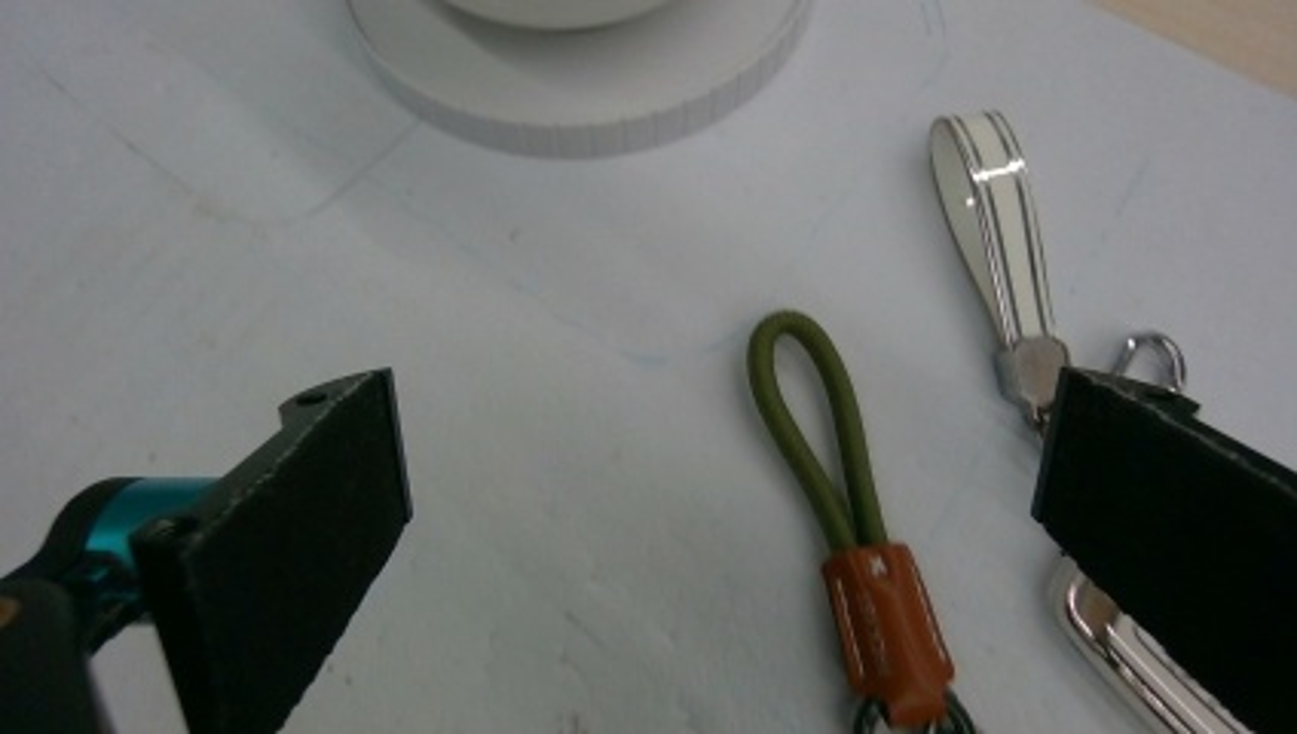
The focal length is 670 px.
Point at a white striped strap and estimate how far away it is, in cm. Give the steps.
Position in the image: (992, 215)
Opposite edges: (967, 114), (1038, 430)
Apparent size = sqrt((1038 - 967)**2 + (430 - 114)**2) = 324 px
Real size ~ 9.3 cm
Depth = focal length * real size / apparent size = 670 * 9.3 / 324 = 19.2 cm
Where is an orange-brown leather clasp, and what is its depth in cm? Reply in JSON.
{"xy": [885, 628], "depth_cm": 15.3}
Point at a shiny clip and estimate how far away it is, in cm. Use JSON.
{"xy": [1124, 649], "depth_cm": 16.2}
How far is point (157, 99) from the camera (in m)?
0.23
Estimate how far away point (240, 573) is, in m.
0.06
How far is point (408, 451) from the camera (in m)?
0.18
